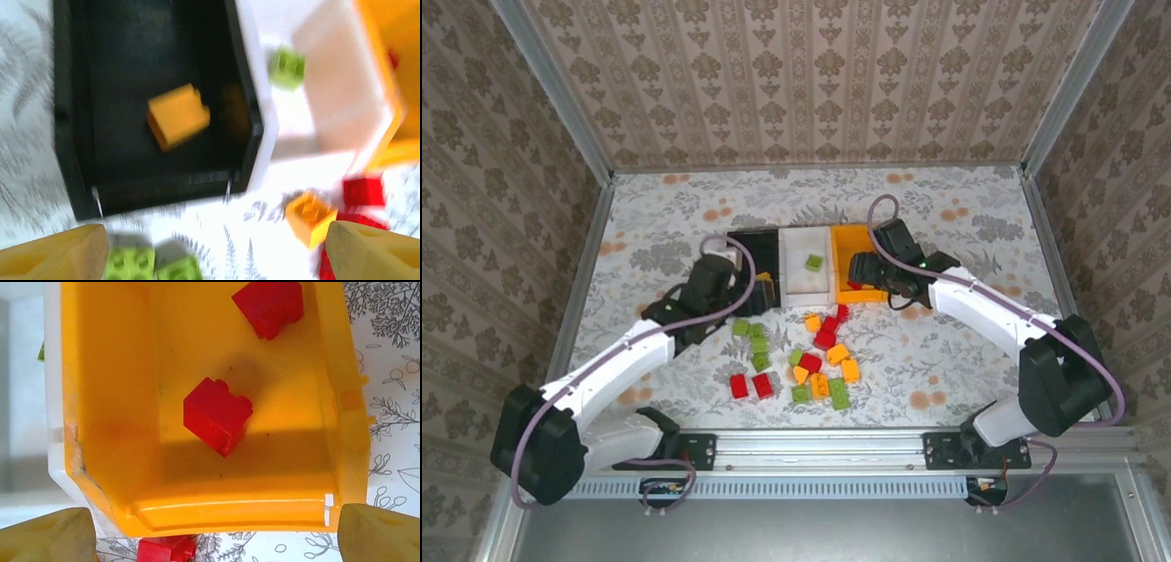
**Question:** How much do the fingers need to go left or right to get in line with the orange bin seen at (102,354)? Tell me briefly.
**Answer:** From here, 0.054 m left.

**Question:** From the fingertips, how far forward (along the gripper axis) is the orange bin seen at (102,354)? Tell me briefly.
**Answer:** The orange bin seen at (102,354): 0.092 m.

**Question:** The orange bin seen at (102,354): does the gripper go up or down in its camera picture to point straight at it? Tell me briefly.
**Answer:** Up, as the camera sees it.

